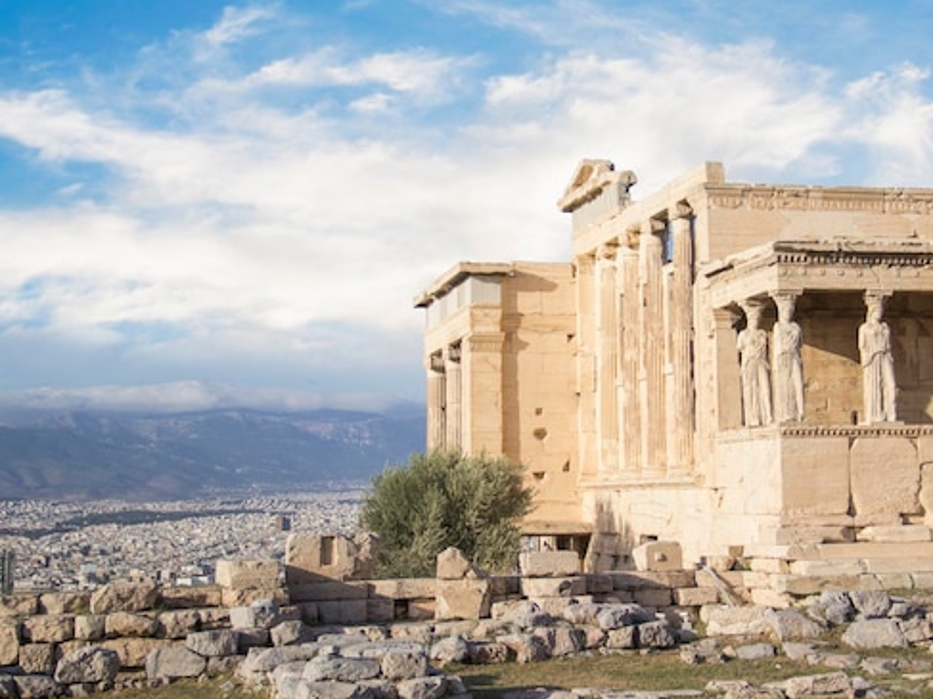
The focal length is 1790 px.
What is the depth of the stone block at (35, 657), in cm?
1559.4
